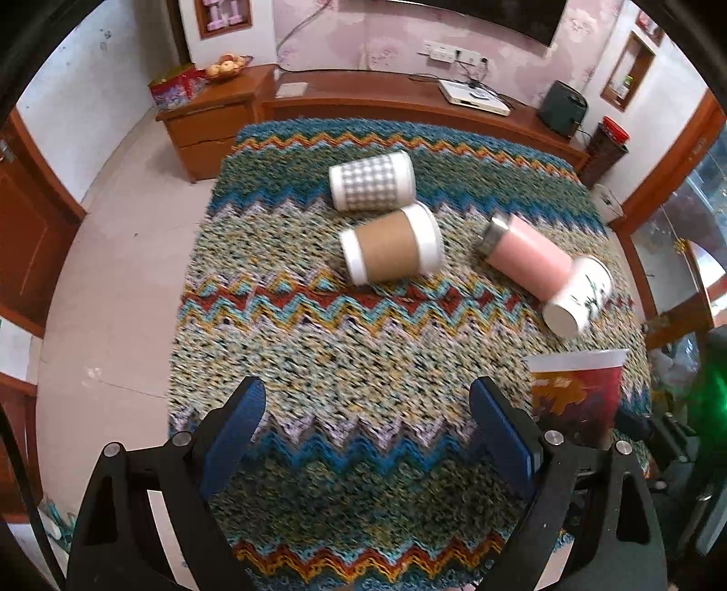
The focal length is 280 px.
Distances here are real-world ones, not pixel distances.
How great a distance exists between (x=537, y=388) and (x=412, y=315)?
0.144 metres

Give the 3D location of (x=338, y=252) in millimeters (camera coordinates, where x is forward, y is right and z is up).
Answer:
(296, -28, 55)

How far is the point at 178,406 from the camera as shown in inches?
8.74

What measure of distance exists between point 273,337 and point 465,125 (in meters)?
1.285

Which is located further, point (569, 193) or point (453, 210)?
point (569, 193)

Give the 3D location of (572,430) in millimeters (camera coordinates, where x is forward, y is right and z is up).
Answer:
(124, 129, -79)

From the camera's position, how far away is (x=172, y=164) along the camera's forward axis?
4.075 feet

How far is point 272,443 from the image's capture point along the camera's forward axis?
0.220 metres

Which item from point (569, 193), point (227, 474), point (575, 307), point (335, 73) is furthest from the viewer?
point (335, 73)

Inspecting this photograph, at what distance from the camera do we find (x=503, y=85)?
1089 mm

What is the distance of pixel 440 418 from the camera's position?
238mm

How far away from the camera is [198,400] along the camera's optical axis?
22.7 cm

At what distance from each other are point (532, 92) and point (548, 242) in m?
1.673

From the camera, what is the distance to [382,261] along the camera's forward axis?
241 mm

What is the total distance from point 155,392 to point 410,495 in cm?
105.1

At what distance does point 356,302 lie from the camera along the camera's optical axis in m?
0.272

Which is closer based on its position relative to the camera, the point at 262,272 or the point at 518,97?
the point at 262,272

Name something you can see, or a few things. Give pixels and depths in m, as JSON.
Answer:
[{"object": "brown sleeved cup", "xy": [392, 242], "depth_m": 0.236}, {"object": "zigzag knitted cloth", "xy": [317, 328], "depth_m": 0.264}, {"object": "checked cup", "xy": [373, 181], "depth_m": 0.272}]
